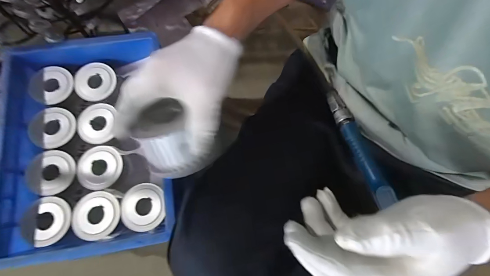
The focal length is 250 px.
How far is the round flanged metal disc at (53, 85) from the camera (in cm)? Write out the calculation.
Edges: (28, 85), (74, 85)
Actual span ≈ 9.3 cm
Span in the image = 74 − 28 = 46 px
Depth = focal length × actual span / span in the image = 250 × 9.3 / 46 = 50.5 cm
